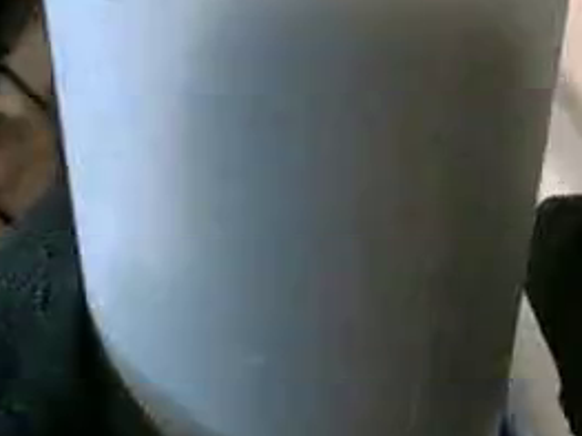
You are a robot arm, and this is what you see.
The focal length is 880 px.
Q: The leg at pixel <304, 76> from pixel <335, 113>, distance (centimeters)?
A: 0.3
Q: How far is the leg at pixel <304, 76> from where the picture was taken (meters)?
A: 0.056
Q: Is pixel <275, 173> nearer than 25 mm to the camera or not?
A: No.
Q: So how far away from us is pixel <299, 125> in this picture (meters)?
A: 0.058
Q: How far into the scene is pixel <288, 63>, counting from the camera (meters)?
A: 0.056
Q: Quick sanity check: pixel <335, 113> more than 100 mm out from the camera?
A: No.
